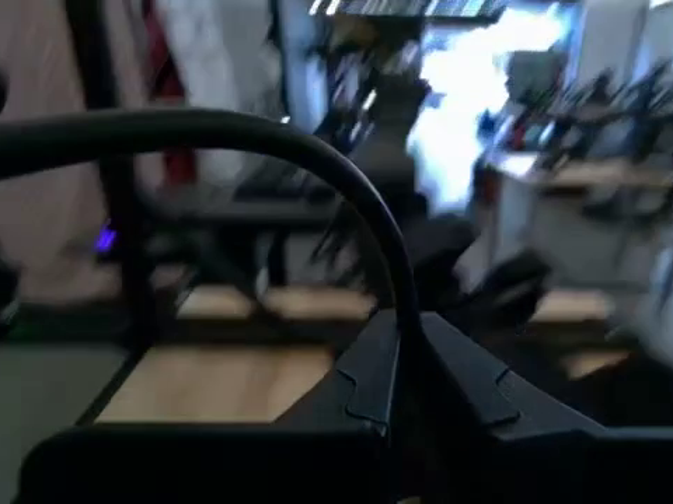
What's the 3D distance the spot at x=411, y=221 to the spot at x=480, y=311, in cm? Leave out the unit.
8.5

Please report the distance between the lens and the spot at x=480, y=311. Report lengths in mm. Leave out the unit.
333

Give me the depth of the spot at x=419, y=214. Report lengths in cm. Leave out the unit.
33.0

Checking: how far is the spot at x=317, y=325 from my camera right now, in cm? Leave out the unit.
71.9

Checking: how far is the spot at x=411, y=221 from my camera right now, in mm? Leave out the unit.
327

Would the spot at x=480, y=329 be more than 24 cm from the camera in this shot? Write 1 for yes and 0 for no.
1

